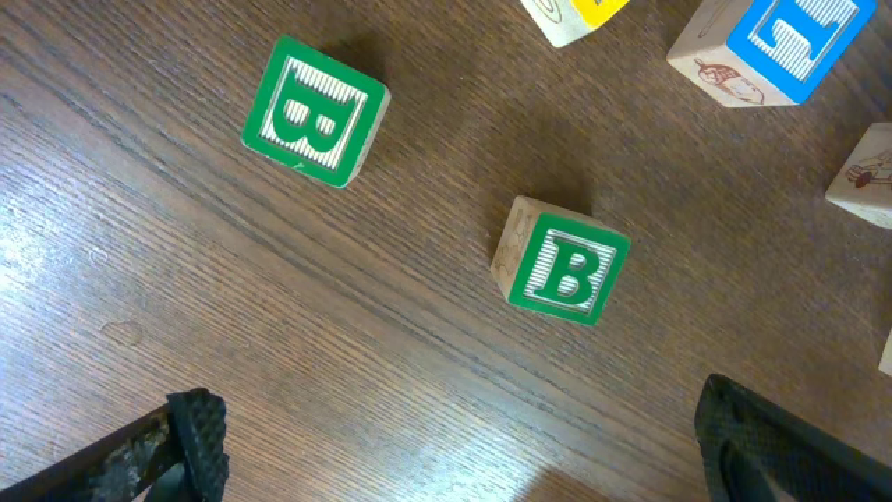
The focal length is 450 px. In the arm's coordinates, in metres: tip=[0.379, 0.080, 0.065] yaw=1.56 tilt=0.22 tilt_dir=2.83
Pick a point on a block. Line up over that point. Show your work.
Block: pixel (321, 103)
Where the gripper would land: (432, 294)
Offset right in the picture ≈ -0.030 m
Offset up in the picture ≈ 0.065 m
Picture right, in the arm's axes = (cos(yaw), sin(yaw)) = (cos(1.56), sin(1.56)) = (0.011, 1.000)
Picture up, in the arm's axes = (-sin(yaw), cos(yaw)) = (-1.000, 0.011)
Move = offset right × picture right + offset up × picture up = -0.030 × (0.011, 1.000) + 0.065 × (-1.000, 0.011) = (-0.065, -0.029) m
Goal = tip + move = (0.379, 0.080) + (-0.065, -0.029) = (0.314, 0.051) m
Distance to move = √((-0.065)² + (-0.029)²) = 0.071 m
Lined up before moving (within 0.02 m)? 0.071 ≥ 0.02, so no
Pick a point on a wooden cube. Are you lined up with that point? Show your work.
Wooden cube: pixel (567, 20)
Where the gripper would land: (432, 294)
Offset right in the picture ≈ 0.037 m
Offset up in the picture ≈ 0.088 m
Picture right, in the arm's axes = (cos(yaw), sin(yaw)) = (cos(1.56), sin(1.56)) = (0.011, 1.000)
Picture up, in the arm's axes = (-sin(yaw), cos(yaw)) = (-1.000, 0.011)
Move = offset right × picture right + offset up × picture up = 0.037 × (0.011, 1.000) + 0.088 × (-1.000, 0.011) = (-0.088, 0.038) m
Goal = tip + move = (0.379, 0.080) + (-0.088, 0.038) = (0.291, 0.118) m
Distance to move = √((-0.088)² + 0.038²) = 0.096 m
Lined up (within 0.02 m)? 0.096 ≥ 0.02, so no
